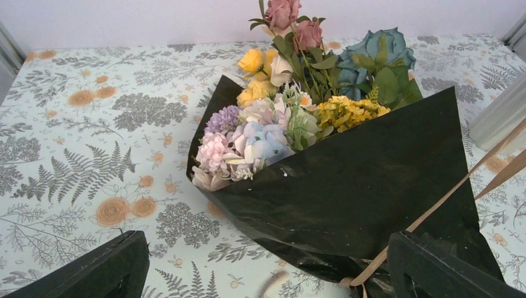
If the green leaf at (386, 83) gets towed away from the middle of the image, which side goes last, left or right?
Left
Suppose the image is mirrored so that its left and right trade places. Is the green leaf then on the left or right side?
Left
